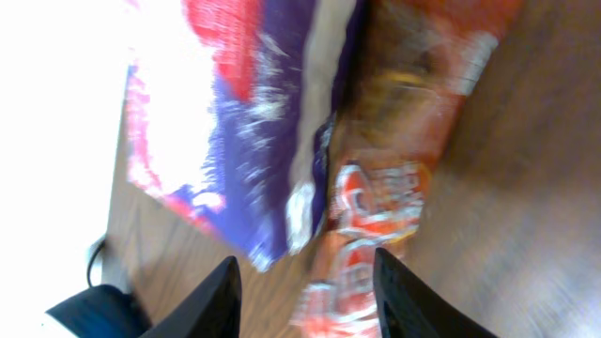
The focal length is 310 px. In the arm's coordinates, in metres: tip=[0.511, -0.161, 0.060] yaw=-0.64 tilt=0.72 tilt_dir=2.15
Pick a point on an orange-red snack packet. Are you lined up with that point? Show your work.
Orange-red snack packet: pixel (394, 189)
Going straight down, the gripper lands at: (366, 233)
Error right in the image ≈ 0.011 m
Error up in the image ≈ 0.022 m
Image right, in the arm's axes = (cos(yaw), sin(yaw)) = (cos(-0.64), sin(-0.64)) = (0.802, -0.597)
Image up, in the arm's axes = (-sin(yaw), cos(yaw)) = (0.597, 0.802)
Move = error right × image right + error up × image up = 0.011 × (0.802, -0.597) + 0.022 × (0.597, 0.802) = (0.022, 0.011) m
Target = tip + move = (0.511, -0.161) + (0.022, 0.011) = (0.533, -0.150) m
Distance to move = √(0.022² + 0.011²) = 0.025 m
Lined up (within 0.02 m)? 0.025 ≥ 0.02, so no
